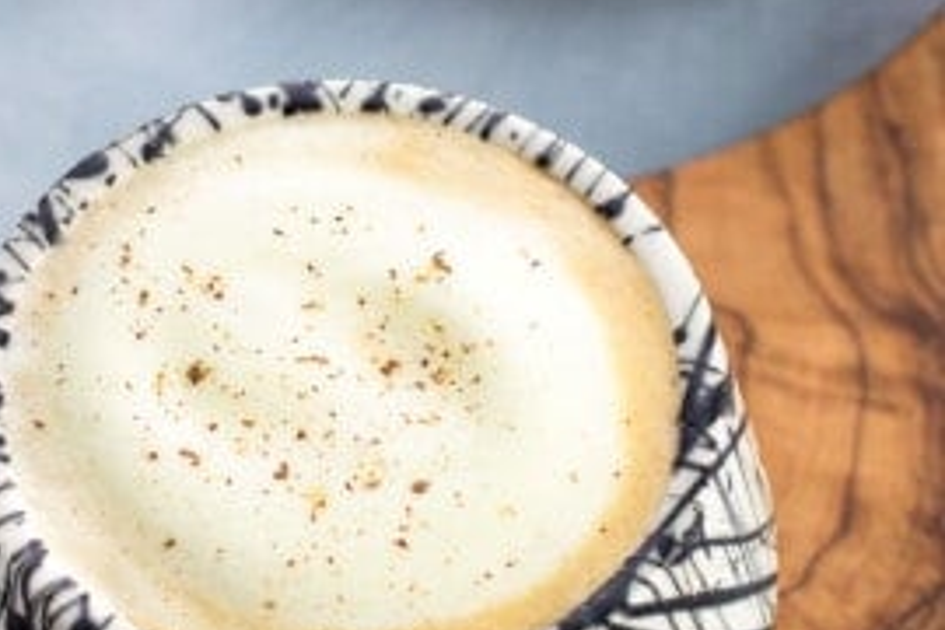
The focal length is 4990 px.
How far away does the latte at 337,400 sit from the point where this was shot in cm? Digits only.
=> 53.0
